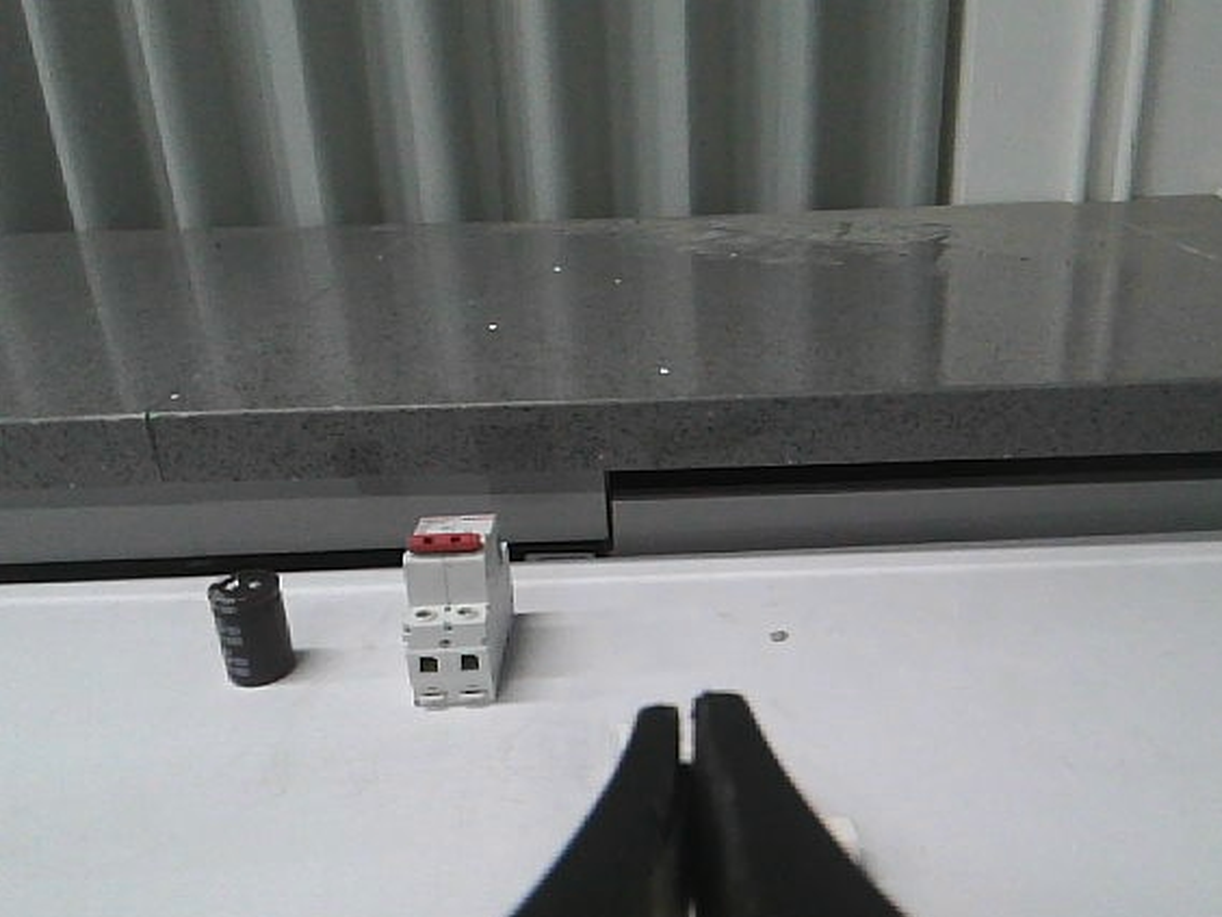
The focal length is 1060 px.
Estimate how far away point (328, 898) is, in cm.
36.9
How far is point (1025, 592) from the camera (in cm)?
54.6
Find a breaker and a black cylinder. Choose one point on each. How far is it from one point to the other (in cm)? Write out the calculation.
Breaker: at (458, 575), depth ≈ 46.0 cm
Black cylinder: at (245, 601), depth ≈ 46.9 cm
Offset across the image ≈ 9.5 cm
Depth offset = 46.9 - 46.0 = 0.9 cm
Straight-line distance = sqrt(offset across the image^2 + depth offset^2) = sqrt(9.5^2 + 0.9^2) = 9.5 cm
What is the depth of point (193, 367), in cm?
62.4
